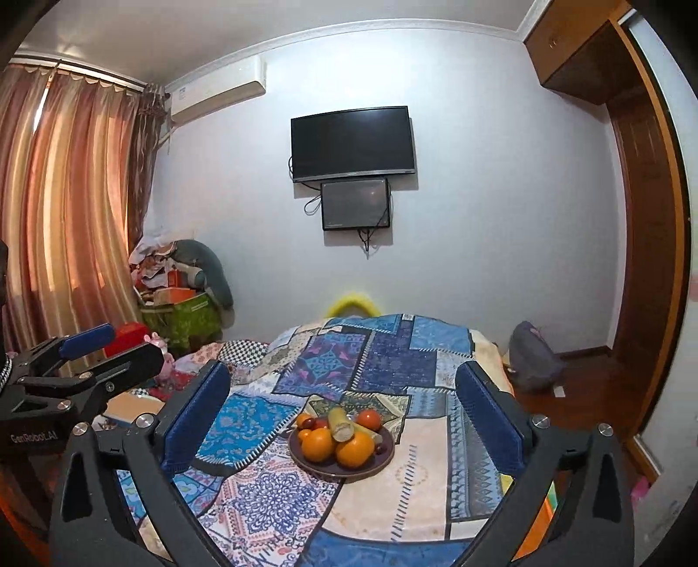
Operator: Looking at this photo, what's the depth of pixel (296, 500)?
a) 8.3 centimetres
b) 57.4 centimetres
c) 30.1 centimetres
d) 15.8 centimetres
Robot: c
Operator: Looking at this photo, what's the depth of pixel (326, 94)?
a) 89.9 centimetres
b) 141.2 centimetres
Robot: b
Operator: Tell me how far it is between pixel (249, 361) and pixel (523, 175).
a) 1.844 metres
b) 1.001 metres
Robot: a
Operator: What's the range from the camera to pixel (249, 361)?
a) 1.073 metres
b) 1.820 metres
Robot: a
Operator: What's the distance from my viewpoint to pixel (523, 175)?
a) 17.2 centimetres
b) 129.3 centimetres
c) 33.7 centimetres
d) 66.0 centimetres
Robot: b
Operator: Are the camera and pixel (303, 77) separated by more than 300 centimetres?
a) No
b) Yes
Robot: a
